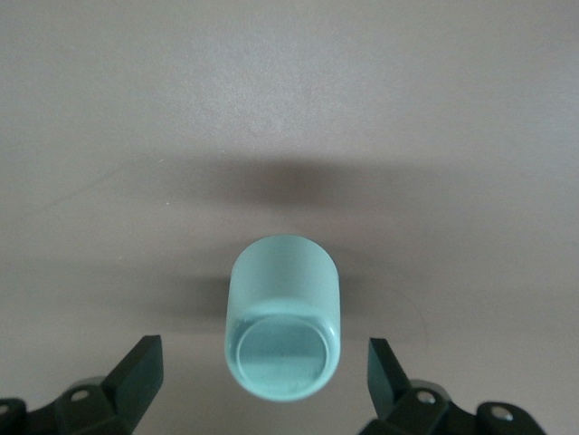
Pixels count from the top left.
How far off is the green cup at (284, 316) from the fingertips in each gripper direction?

right by 0.3 in, then up by 0.5 in, then forward by 0.1 in

